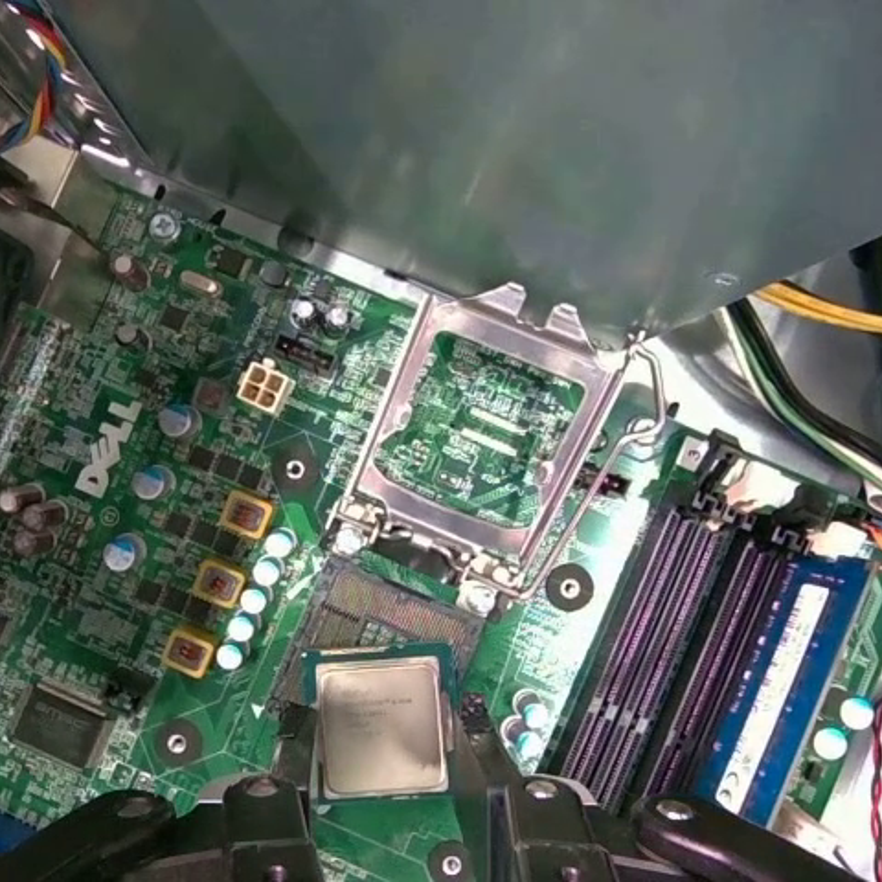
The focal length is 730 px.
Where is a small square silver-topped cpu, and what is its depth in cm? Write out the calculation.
Location: (384, 748)
Endpoints: (377, 660), (385, 794)
Span in the image = sqrt((385 - 377)^2 + (794 - 660)^2) = 134 px
True span ≈ 3.2 cm
Depth = focal length * true span / span in the image = 730 * 3.2 / 134 = 17.4 cm
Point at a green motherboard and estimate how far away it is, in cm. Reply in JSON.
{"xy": [65, 625], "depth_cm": 18.5}
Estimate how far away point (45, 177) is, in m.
0.160
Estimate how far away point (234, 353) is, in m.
0.187
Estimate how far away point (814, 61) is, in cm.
6.7
